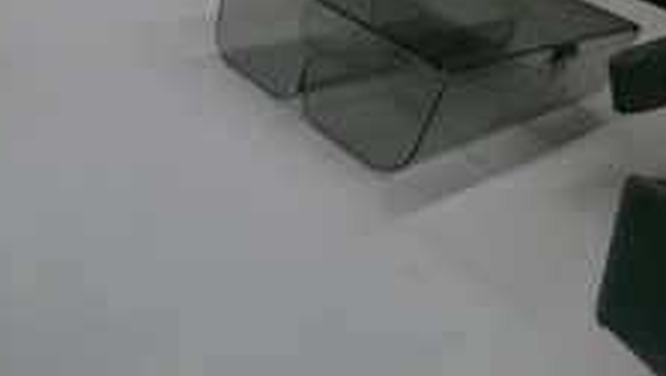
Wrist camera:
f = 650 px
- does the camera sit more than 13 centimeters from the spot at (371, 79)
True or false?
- true
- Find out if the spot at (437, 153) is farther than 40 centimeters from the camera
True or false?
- false
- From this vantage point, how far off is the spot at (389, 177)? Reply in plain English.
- It's 26.9 centimeters away.
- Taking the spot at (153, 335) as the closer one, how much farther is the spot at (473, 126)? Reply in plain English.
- It's 11.3 centimeters deeper.
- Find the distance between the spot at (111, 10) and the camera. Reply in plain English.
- 32.4 centimeters.
